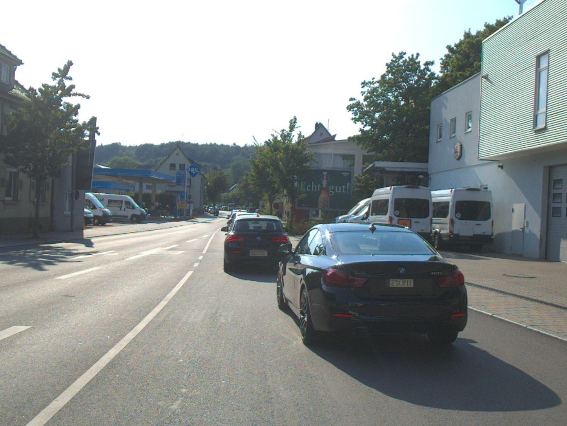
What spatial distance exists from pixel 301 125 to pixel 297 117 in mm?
908

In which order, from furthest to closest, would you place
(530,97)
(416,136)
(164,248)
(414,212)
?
(416,136), (414,212), (164,248), (530,97)

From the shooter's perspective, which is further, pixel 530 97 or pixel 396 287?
pixel 530 97

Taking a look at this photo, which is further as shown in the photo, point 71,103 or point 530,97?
point 71,103

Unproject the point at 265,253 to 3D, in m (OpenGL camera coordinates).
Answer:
(-0.45, -0.95, -15.62)

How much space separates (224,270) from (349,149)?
1360 inches

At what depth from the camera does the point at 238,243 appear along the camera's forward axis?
51.0 ft

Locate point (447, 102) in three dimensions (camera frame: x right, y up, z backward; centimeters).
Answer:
(955, 609, -3726)

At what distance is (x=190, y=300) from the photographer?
35.4 feet

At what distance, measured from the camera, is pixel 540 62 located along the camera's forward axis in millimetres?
23952

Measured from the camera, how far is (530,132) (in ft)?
79.4

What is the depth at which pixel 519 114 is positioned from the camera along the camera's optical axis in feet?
82.6

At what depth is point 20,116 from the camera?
2851cm

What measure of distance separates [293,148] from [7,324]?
33.4 meters

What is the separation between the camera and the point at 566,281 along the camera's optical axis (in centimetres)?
1565

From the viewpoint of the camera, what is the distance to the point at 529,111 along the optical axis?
79.6ft

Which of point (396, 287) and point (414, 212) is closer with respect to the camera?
point (396, 287)

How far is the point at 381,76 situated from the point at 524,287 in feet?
108

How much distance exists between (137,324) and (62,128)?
965 inches

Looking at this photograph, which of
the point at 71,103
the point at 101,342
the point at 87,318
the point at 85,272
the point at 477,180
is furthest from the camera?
the point at 477,180

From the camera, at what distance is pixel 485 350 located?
23.8 feet

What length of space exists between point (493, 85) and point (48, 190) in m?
24.1

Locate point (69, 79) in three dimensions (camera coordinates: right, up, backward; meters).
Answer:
(-10.07, 5.97, -29.43)
